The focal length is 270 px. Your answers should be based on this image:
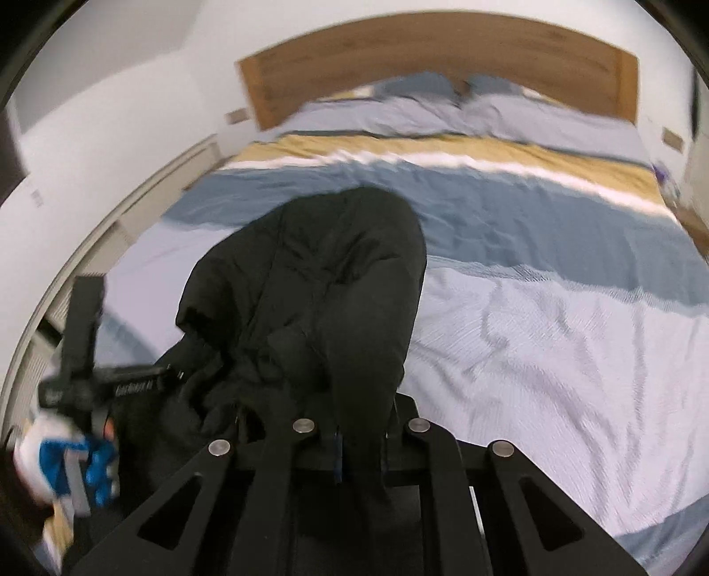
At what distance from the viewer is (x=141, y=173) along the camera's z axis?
1.016m

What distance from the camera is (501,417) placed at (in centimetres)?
21.7

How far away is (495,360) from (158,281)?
62.5 cm

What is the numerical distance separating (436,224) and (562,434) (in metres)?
0.347

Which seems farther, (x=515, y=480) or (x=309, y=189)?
(x=309, y=189)

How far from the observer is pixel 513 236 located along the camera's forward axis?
36.9 cm

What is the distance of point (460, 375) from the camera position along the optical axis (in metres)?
0.256

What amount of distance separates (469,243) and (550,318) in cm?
16.4

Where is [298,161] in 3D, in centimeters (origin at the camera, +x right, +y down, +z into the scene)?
(-18.6, -42.8, 75.2)

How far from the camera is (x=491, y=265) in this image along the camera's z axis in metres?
0.340

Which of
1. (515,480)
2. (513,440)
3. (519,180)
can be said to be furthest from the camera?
(519,180)

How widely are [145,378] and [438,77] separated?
1184 millimetres

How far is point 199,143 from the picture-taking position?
129.7cm

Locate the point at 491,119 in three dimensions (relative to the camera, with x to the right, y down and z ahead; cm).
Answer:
(39.4, -54.0, 61.7)

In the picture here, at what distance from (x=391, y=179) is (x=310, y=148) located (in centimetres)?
42.0

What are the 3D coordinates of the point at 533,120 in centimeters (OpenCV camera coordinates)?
(51.6, -53.5, 55.9)

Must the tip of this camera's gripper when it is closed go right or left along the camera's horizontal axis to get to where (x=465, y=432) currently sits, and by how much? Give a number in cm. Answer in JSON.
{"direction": "right", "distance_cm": 9.6}

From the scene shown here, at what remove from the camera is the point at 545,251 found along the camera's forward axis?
0.335 metres

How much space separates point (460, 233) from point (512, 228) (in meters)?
0.092

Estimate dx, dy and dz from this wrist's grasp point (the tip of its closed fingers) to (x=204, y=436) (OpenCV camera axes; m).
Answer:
(-0.102, 0.052, 0.014)

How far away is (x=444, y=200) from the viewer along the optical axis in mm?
459

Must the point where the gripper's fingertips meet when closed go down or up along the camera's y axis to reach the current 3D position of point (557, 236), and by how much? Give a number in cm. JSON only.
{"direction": "up", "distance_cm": 14.1}

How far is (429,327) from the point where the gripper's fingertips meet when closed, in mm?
190

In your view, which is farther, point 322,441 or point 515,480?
point 322,441

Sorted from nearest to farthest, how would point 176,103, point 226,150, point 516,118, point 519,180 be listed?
1. point 519,180
2. point 516,118
3. point 176,103
4. point 226,150

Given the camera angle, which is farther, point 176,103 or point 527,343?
point 176,103

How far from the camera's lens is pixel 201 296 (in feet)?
0.588
